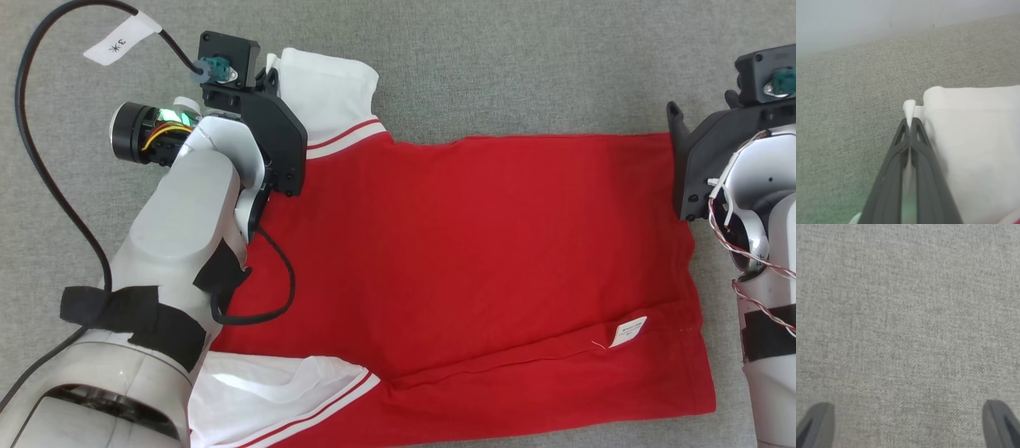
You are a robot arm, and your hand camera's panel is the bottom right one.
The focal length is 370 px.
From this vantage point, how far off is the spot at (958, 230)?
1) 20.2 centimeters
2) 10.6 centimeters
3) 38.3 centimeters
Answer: 1
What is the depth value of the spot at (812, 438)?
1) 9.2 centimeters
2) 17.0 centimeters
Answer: 1
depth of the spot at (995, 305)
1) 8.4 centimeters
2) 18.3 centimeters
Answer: 2
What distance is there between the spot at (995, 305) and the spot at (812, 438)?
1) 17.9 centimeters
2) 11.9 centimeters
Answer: 2
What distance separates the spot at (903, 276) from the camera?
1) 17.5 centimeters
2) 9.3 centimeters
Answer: 1
